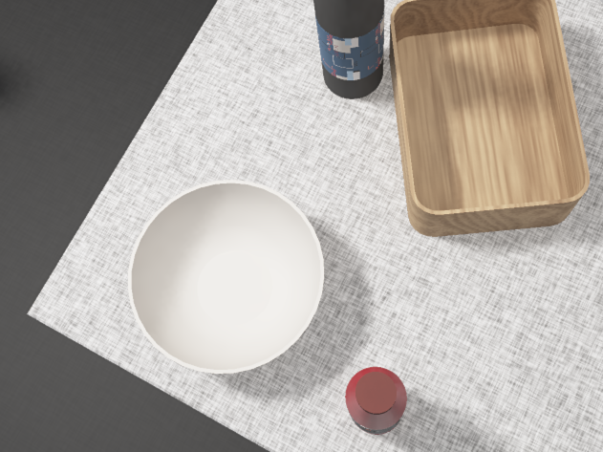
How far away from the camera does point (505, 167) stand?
2.477 feet

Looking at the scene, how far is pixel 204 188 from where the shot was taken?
2.362 feet

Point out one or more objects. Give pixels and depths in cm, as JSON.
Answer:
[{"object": "bowl", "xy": [226, 276], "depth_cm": 74.6}, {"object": "bin", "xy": [484, 112], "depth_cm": 77.4}, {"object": "bottle", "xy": [376, 399], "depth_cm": 58.3}]

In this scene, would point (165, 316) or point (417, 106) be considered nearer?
point (165, 316)

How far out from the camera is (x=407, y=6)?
0.752 m

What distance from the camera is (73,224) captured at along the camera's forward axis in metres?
1.536

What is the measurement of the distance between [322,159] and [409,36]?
155mm

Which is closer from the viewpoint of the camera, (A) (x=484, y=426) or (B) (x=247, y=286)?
(A) (x=484, y=426)

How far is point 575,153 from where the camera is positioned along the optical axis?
703mm

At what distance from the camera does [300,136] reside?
2.581 ft

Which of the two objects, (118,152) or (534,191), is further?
(118,152)

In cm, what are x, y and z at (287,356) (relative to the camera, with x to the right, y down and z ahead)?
(-1.3, 11.9, 72.3)

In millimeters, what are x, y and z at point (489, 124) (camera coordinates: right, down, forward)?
(179, -96, 769)

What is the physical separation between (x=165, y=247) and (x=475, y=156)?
30.3 centimetres

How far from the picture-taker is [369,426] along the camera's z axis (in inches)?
24.12

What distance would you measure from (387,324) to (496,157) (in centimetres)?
18.9

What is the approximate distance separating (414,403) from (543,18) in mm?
379

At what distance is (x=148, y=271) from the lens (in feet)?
2.364
